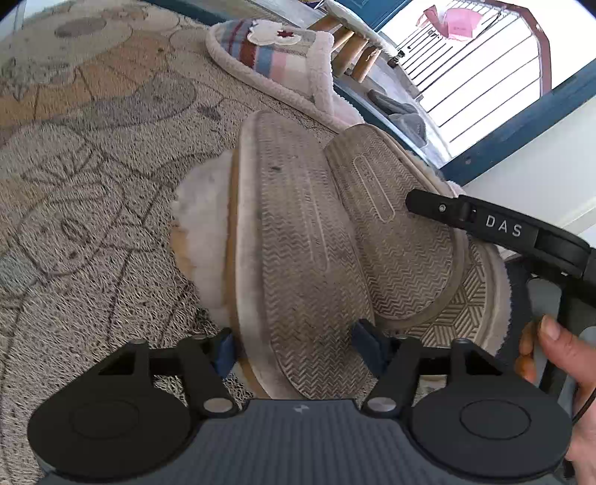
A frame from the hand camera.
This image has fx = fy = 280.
- camera to the point at (260, 384) longer than camera to the point at (263, 402)?
Options: No | Yes
- Yes
- what's the gap in depth from the point at (183, 331) to the point at (200, 121)
Options: 77 mm | 38 mm | 153 mm
- 77 mm
- Please give distance of the point at (263, 402) from the point at (187, 134).
Options: 353 mm | 228 mm
- 228 mm
- What's the range from the camera to the point at (187, 134)?
Options: 932 mm | 213 mm | 446 mm | 102 mm
- 213 mm
